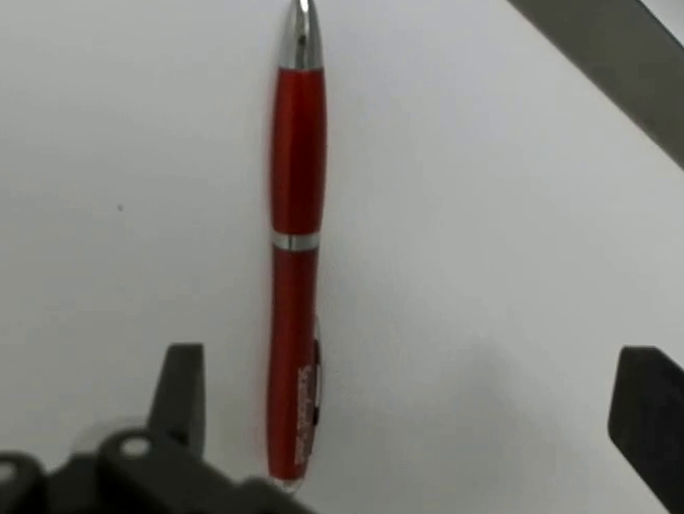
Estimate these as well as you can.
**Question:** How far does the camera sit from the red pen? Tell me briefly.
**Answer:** Depth: 175 mm.

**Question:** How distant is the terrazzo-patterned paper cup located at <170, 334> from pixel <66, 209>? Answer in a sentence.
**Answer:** I can't see the terrazzo-patterned paper cup here.

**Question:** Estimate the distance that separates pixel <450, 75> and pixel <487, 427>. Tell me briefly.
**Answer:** Around 107 mm.

